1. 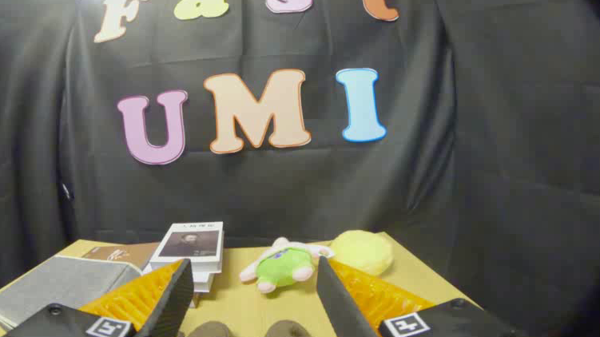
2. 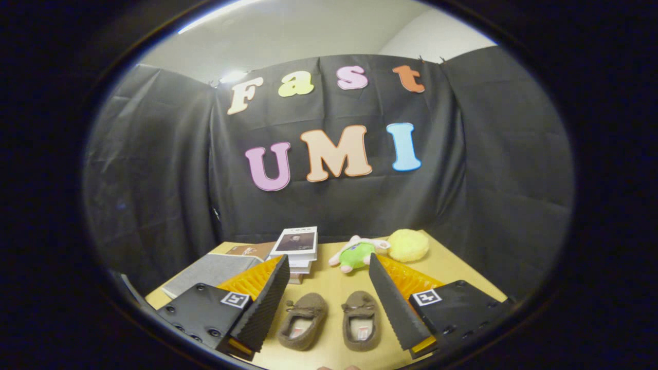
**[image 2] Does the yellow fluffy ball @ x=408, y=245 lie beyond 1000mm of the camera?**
no

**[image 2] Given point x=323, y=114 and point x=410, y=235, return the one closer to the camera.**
point x=410, y=235

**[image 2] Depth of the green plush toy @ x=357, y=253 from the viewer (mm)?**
551mm

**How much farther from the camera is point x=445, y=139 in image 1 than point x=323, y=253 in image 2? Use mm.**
222mm

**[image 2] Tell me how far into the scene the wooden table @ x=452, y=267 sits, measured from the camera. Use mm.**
436mm

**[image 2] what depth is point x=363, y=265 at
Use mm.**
551mm

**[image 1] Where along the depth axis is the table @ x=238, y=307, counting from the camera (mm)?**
515mm

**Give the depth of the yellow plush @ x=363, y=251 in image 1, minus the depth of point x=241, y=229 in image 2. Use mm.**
-438mm

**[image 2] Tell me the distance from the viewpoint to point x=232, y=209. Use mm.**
1029mm

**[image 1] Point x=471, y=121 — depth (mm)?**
883mm

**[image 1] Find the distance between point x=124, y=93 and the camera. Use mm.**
872mm

